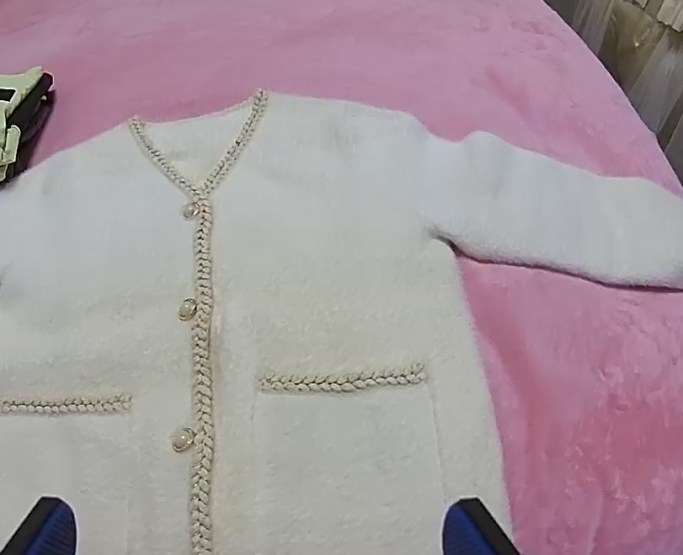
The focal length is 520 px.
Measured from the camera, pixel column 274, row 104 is 26.0 in away.
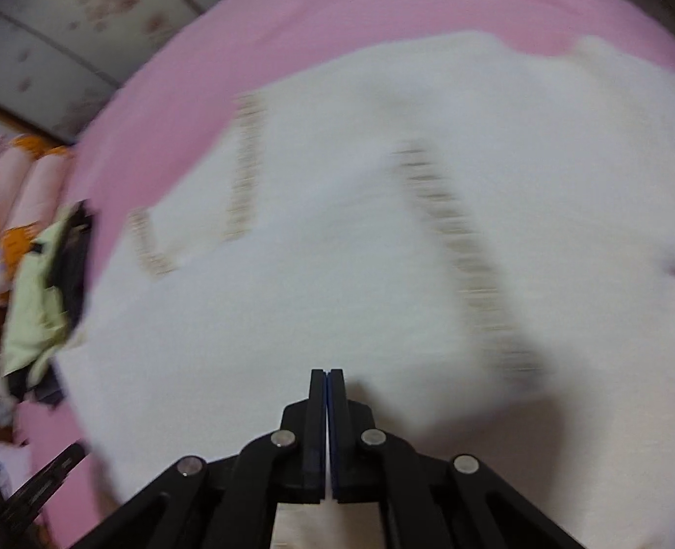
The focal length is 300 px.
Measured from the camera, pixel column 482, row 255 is 5.2 in away.
